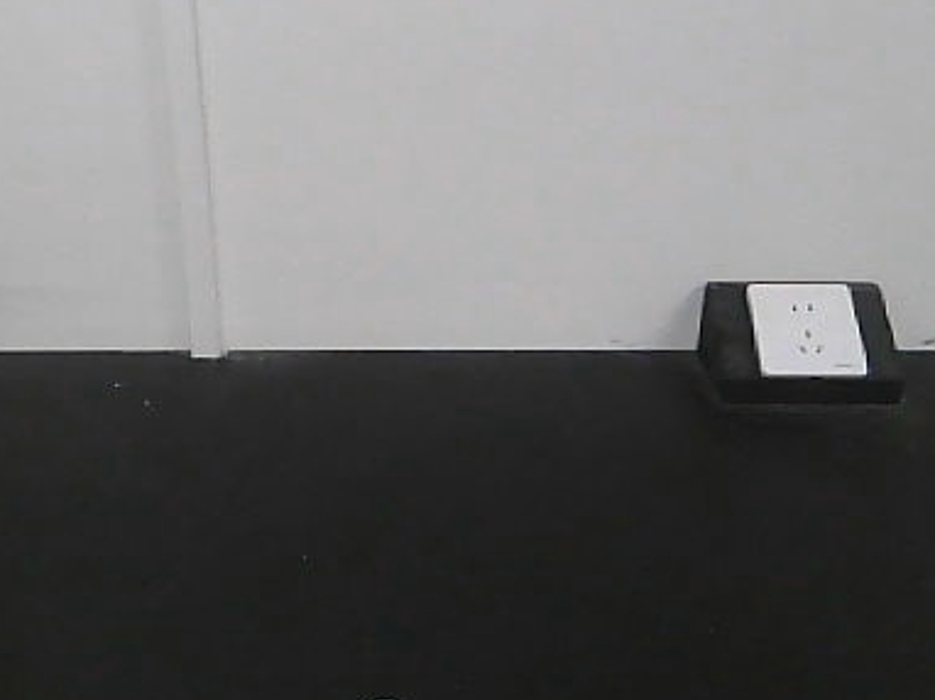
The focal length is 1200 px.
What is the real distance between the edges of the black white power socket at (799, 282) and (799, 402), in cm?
10.4
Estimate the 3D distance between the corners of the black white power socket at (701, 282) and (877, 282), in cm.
15.7
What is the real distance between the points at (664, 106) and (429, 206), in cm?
20.9
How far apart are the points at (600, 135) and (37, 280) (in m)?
0.497
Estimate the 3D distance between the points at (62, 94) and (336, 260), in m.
0.263
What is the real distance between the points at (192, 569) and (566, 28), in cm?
49.5
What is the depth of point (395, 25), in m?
0.950
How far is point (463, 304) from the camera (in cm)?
104.9
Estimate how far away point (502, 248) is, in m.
1.030
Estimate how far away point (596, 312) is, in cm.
105.0
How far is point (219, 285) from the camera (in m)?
1.039
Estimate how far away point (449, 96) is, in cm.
97.2
